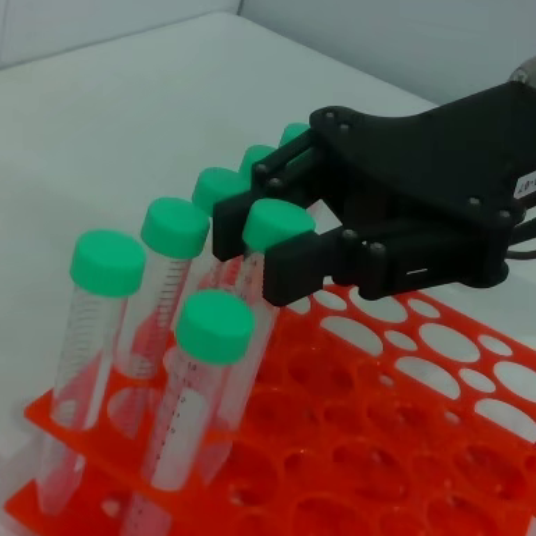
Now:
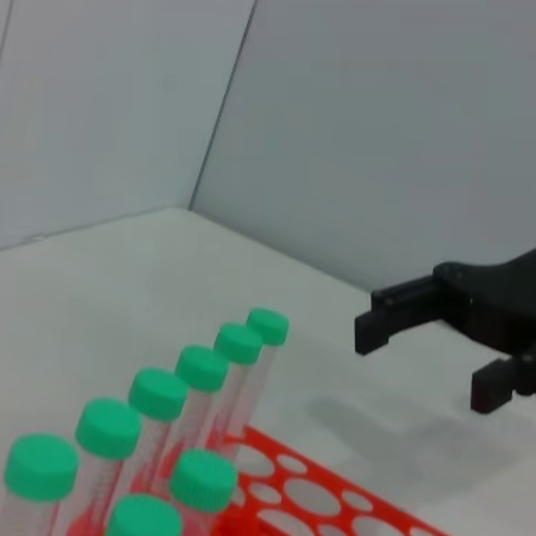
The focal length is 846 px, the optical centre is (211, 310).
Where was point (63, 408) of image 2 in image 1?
[118, 221]
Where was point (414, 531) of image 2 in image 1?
[483, 337]
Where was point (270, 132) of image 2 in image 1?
out of view
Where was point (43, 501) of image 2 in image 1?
[112, 297]
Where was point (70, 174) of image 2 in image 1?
out of view
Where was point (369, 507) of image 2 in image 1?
[437, 314]
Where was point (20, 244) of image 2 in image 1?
[63, 52]
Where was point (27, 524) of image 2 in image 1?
[96, 321]
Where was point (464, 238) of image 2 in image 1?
out of view
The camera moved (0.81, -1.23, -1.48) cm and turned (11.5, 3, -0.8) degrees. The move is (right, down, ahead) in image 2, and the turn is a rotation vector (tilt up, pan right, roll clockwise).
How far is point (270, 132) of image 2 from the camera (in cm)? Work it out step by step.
In image 1: out of view, so can't triangulate
Depth ≈ 90.0 cm
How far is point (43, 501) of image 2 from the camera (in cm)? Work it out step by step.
In image 1: (112, 297)
Lens distortion: small
Corrected for the turn = (112, 297) rotated by (-11.5, -3, 0.8) degrees = (64, 467)
Disparity in y = 467 − 501 = -34 px
Pixels from centre = 467 − 310 = 157 px
Depth = (focal length × move down − pixels from centre × move ahead) ÷ disparity = (846 × (-1.23) − 157 × (-1.48)) ÷ (-34) = (-1040.58 − (-232.36)) ÷ (-34) = -808.22 ÷ (-34) = 23.8 cm
